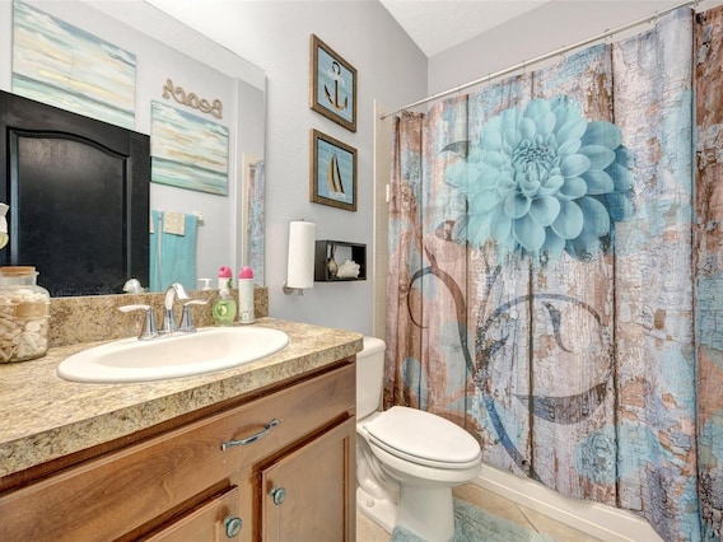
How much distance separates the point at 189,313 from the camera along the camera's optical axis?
0.94 metres

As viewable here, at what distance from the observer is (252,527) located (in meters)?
0.66

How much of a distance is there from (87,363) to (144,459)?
28cm

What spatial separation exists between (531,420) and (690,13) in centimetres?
158

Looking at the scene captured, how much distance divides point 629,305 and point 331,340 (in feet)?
3.75

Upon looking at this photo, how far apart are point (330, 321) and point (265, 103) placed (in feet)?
3.26

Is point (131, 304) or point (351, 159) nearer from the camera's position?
point (131, 304)

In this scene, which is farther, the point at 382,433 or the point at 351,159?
the point at 351,159

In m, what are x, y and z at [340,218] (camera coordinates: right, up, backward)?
(-0.11, 0.27, -1.65)

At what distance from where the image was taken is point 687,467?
1.15m

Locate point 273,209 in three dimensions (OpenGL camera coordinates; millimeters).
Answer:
(-368, 253, -1317)

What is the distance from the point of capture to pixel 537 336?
143 cm

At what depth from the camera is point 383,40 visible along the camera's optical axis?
6.15ft

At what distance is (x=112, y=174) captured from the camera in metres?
0.87

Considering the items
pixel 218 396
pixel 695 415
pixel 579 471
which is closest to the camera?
pixel 218 396

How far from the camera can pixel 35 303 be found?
2.20 feet

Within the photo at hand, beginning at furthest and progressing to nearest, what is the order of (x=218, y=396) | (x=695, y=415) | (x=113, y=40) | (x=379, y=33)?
1. (x=379, y=33)
2. (x=695, y=415)
3. (x=113, y=40)
4. (x=218, y=396)

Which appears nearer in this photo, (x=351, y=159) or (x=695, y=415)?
(x=695, y=415)

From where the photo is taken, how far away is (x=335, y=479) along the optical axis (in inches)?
34.6

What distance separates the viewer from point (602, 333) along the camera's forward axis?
132 cm

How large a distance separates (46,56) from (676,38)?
1.89m

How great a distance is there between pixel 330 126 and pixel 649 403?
1.70 metres

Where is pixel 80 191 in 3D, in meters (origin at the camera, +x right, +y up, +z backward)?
(-0.74, 0.21, -0.81)
